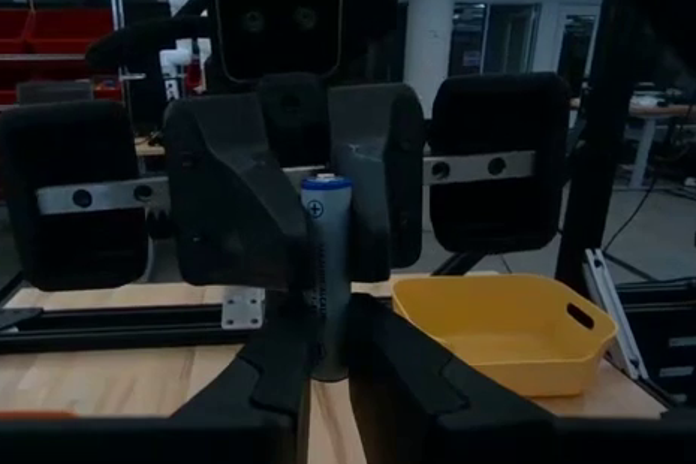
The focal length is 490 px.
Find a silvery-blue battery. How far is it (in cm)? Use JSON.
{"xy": [325, 189], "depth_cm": 9.3}
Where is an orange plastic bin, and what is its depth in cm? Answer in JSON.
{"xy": [514, 322], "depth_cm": 58.3}
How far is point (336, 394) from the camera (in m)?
0.498
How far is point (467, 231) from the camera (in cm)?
17.5
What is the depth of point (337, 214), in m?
0.094
